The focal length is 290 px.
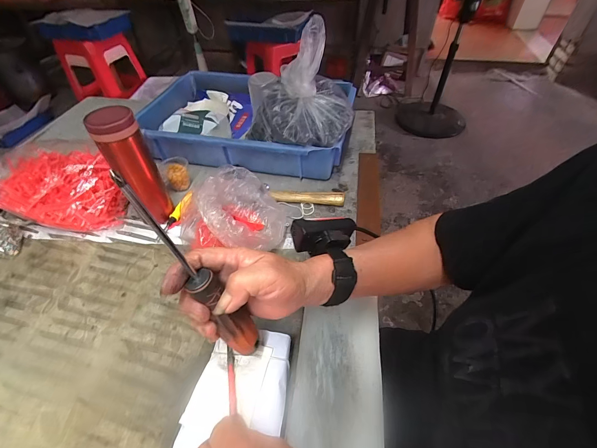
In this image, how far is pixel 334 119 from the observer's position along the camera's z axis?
510mm

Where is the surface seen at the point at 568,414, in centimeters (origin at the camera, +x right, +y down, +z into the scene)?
(14.7, 10.3, 16.0)

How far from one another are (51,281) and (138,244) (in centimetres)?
12.5

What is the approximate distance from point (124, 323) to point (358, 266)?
31.5cm

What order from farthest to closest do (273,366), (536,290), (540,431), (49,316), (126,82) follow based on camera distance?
(126,82) → (49,316) → (273,366) → (536,290) → (540,431)

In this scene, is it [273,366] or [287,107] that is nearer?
[273,366]

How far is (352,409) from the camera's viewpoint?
305 mm

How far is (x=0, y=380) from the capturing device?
345 mm

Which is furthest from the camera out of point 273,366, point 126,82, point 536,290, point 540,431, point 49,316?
point 126,82

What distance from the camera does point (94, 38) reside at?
164.2cm

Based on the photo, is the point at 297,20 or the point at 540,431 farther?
the point at 297,20

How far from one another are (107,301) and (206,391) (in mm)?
223

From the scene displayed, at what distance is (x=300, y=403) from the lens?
0.310 meters

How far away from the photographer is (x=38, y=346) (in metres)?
0.369

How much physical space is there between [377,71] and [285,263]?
7.484 feet

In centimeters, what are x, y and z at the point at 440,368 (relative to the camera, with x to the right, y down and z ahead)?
(12.7, 12.9, 26.3)

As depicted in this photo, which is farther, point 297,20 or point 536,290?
point 297,20

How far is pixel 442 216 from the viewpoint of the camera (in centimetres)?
33.3

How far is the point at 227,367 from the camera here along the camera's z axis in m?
0.297

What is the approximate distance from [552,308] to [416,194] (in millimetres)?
1361

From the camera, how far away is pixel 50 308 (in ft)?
1.327

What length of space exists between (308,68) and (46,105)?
2540 millimetres

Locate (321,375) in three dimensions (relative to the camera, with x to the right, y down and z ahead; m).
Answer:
(0.025, 0.168, 0.326)
